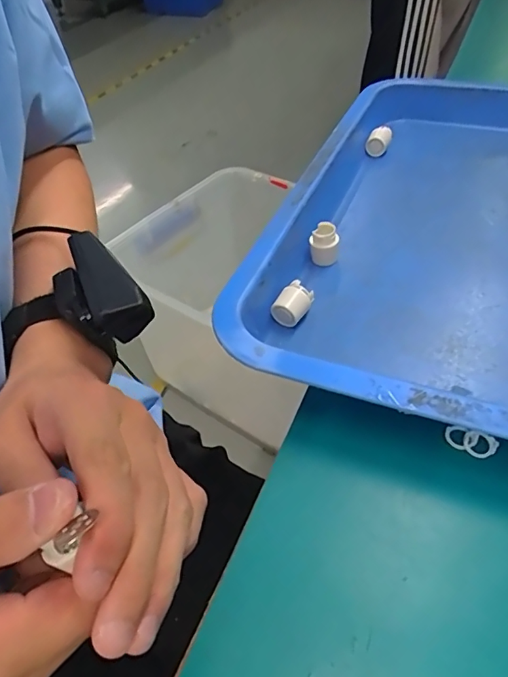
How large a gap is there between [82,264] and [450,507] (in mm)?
246

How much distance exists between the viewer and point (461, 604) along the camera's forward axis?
27.8cm

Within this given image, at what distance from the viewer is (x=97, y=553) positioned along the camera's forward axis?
154 mm

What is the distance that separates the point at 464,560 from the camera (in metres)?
0.269

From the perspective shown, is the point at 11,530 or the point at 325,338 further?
the point at 325,338

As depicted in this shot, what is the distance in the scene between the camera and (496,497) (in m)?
0.249

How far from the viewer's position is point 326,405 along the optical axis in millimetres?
274

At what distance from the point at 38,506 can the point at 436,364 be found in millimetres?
225

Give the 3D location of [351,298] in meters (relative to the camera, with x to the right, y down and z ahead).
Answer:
(0.070, -0.029, 0.348)

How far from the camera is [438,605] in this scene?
0.282 m

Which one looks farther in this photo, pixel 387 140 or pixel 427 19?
pixel 427 19

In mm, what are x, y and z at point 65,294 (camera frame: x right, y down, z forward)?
(-106, -25, 273)

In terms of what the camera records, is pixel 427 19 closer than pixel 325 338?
No

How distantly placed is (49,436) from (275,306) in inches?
6.37

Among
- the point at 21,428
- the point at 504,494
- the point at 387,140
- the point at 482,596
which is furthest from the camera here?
the point at 387,140

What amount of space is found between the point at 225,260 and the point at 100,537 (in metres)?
1.099

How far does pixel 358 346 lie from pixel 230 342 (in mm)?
91

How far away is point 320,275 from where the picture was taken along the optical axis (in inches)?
14.27

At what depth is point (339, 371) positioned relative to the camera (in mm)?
247

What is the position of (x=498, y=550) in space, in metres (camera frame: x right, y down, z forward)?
(0.131, 0.113, 0.260)

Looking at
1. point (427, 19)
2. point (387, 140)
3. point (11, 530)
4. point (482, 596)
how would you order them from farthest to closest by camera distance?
point (427, 19), point (387, 140), point (482, 596), point (11, 530)

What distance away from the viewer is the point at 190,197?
116.2 cm

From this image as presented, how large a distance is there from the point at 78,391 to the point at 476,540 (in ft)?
0.722
